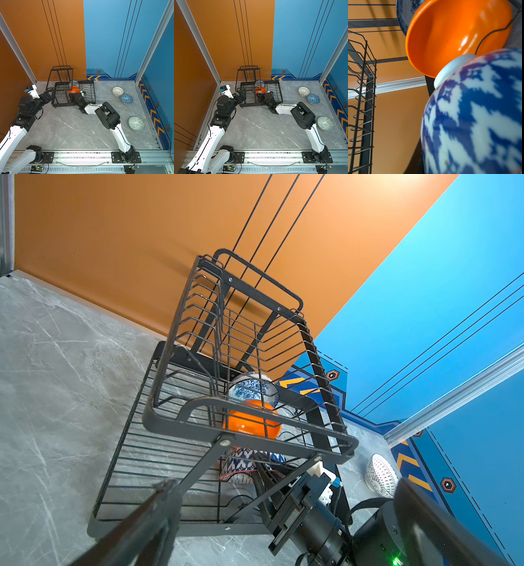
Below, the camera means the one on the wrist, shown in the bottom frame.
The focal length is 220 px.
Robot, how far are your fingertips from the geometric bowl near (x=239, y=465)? About 28.5 cm.
